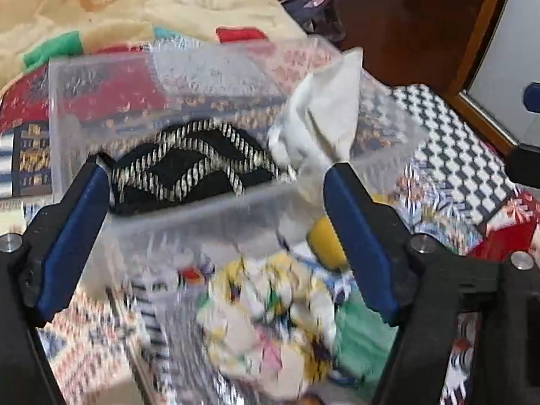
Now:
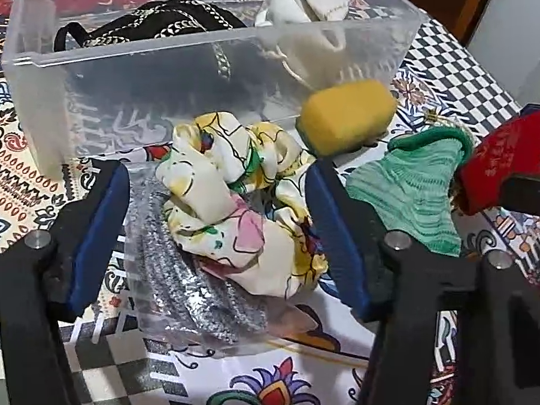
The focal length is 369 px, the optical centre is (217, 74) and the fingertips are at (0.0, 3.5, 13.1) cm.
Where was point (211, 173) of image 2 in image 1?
[240, 318]
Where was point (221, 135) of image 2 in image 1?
[246, 281]
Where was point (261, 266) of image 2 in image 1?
[279, 380]
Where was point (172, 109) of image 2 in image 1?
[198, 231]
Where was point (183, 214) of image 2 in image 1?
[220, 349]
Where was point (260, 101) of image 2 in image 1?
[275, 217]
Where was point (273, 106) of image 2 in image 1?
[286, 220]
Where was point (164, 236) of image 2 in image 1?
[203, 358]
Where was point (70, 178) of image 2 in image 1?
[114, 300]
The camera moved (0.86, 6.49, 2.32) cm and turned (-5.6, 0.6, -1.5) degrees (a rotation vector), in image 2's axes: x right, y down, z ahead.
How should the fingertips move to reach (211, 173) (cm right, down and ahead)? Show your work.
Match in image 1: (240, 318)
Lens distortion: too large to triangulate
Depth by eye ≈ 13.1 cm
Right of the camera = (x − centre x) × depth / focal length = (211 − 217) × 13.1 / 369 = -0.2 cm
Down from the camera = (y − centre y) × depth / focal length = (173 − 74) × 13.1 / 369 = 3.5 cm
From the fingertips = (right, down, depth) − fingertips = (-0.2, 3.5, 13.1) − (0.0, 3.5, 13.1) = (-0.2, 0.0, 0.0) cm
Would closing now pinch that exact spot? yes
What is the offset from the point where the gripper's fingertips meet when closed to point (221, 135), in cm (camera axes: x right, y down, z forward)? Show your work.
Match in image 1: (246, 281)
Lens distortion: too large to triangulate
Depth by eye ≈ 15.2 cm
Right of the camera = (x − centre x) × depth / focal length = (221 − 217) × 15.2 / 369 = 0.2 cm
Down from the camera = (y − centre y) × depth / focal length = (135 − 74) × 15.2 / 369 = 2.5 cm
From the fingertips = (right, down, depth) − fingertips = (0.2, 2.5, 15.2) − (0.0, 3.5, 13.1) = (0.2, -1.0, 2.1) cm
Would closing now pinch that exact spot? no
